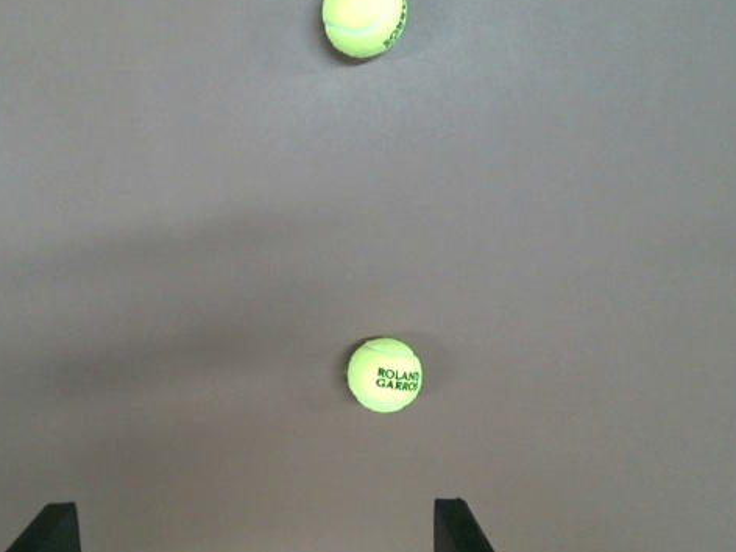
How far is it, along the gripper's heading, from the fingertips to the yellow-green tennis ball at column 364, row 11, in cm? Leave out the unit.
32.4
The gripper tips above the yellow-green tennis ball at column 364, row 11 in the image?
no
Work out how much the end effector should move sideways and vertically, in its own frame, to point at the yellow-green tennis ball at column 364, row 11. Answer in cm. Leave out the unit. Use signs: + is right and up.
(6.5, 23.7)
